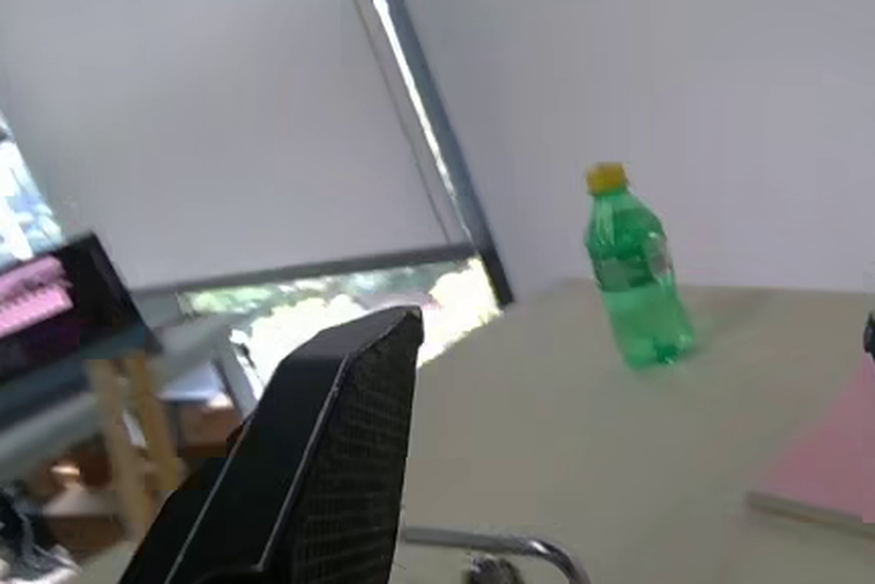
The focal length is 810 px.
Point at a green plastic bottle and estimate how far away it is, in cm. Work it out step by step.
Pixel: (625, 233)
Opposite edges: (602, 164), (663, 361)
Size in the image = sqrt((663 - 602)^2 + (361 - 164)^2) = 206 px
Actual size: about 16.5 cm
Depth = focal length * actual size / size in the image = 810 * 16.5 / 206 = 64.9 cm
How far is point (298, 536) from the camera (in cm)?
6.2
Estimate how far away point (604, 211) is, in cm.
64.6
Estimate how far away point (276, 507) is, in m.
0.062
